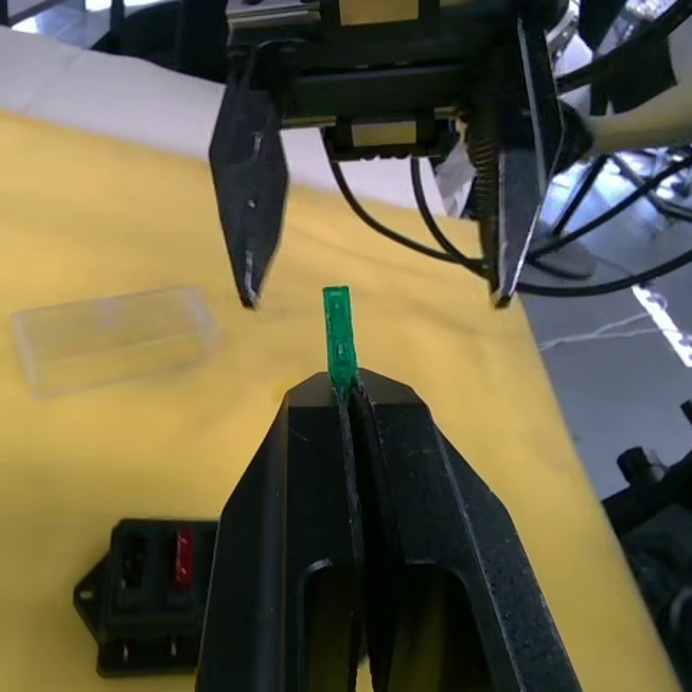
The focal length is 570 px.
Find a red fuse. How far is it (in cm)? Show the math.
Location: (182, 577)
Opposite edges: (183, 529), (183, 590)
Size in pixels = 590 - 529 = 61 px
Physical size ≈ 1.9 cm
Depth = focal length · physical size / size in pixels = 570 · 1.9 / 61 = 17.8 cm
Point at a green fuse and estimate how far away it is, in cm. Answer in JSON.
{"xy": [336, 296], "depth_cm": 10.7}
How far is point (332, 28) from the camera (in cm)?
14.1
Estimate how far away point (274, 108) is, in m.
0.143
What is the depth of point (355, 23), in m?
0.139
